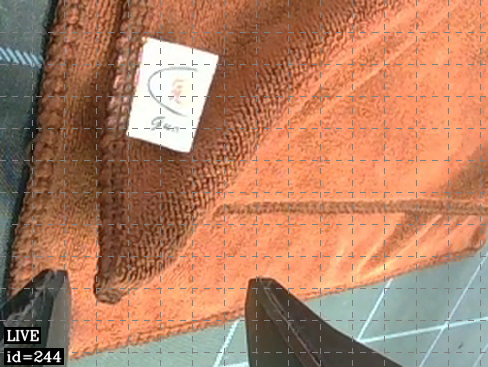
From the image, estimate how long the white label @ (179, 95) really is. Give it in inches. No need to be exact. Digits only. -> 1
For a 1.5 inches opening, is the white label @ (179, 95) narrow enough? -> Yes.
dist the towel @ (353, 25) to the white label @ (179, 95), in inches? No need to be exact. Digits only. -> 2
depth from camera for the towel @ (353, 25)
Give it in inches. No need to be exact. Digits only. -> 7
